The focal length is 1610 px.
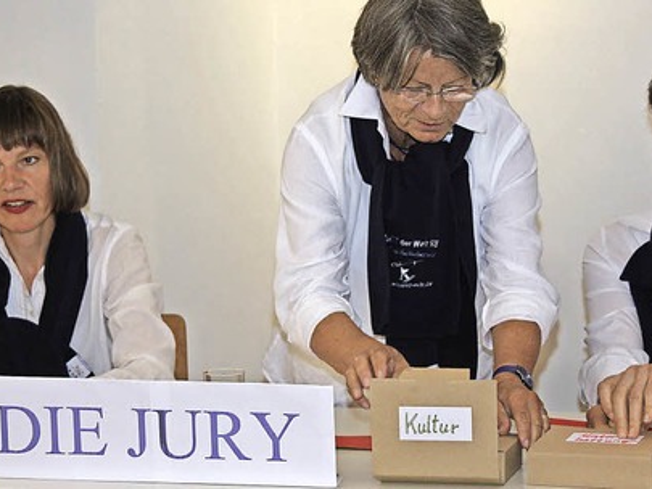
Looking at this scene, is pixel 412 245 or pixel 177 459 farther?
pixel 412 245

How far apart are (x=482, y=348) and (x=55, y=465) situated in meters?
0.98

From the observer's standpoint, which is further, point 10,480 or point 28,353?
point 28,353

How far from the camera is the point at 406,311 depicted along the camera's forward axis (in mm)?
2963

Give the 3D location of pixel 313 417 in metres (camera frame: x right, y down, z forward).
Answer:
(-0.02, 0.25, 2.32)

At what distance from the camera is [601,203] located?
13.4ft

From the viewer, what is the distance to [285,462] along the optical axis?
234 cm

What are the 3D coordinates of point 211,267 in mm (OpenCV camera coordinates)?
(-317, 65, 4472)

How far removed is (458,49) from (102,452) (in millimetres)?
861

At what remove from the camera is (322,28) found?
175 inches

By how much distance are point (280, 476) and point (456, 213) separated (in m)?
0.77

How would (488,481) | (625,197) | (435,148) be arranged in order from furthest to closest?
(625,197) → (435,148) → (488,481)

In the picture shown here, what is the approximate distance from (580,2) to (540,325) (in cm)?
146

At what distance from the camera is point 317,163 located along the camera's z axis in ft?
9.46

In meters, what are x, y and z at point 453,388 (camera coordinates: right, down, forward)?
(0.18, 0.20, 2.29)

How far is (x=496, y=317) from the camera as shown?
2.83m

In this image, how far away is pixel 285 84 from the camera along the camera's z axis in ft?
14.9

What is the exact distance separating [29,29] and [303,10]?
31.8 inches

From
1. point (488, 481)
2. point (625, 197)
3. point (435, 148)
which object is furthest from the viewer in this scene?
point (625, 197)

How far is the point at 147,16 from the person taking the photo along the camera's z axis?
4138 mm

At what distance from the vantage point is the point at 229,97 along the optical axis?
4.48m

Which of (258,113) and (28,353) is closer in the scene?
(28,353)

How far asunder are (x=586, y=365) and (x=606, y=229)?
0.34 meters
